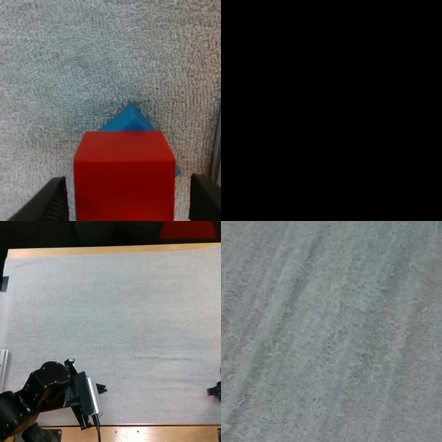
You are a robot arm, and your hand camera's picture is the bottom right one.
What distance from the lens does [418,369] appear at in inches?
16.05

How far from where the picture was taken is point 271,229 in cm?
49.5

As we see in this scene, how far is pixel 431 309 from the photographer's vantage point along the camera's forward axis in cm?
43.1

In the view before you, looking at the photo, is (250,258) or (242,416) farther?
(250,258)

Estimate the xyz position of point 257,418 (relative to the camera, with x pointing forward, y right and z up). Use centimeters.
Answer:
(40.8, -5.3, -6.2)

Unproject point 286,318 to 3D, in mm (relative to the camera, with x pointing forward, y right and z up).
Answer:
(448, -35, 10)

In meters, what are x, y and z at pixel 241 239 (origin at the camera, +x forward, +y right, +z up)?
(0.495, -0.075, 0.078)

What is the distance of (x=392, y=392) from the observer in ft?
1.316

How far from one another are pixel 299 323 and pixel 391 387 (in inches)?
3.60

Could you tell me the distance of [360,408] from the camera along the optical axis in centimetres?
39.9

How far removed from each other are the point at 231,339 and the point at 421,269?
158 millimetres

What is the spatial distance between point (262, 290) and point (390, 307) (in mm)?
106

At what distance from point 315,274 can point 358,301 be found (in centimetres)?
4.6

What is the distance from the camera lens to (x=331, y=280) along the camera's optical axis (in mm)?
459

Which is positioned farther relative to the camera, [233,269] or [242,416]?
[233,269]

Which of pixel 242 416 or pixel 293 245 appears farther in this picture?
pixel 293 245

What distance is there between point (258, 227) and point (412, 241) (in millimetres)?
134

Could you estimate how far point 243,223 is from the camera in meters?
0.503

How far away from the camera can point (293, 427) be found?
0.400 metres

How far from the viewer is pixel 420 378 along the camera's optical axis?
40.4 cm

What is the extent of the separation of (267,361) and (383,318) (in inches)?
3.71
